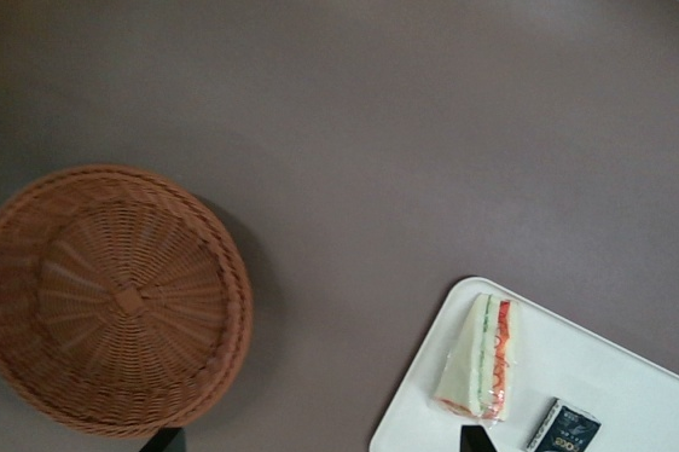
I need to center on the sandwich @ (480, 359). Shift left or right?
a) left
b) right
b
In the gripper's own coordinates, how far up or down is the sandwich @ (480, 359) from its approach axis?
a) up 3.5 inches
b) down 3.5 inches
b
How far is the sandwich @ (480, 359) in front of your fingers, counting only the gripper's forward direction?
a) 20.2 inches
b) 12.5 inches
b
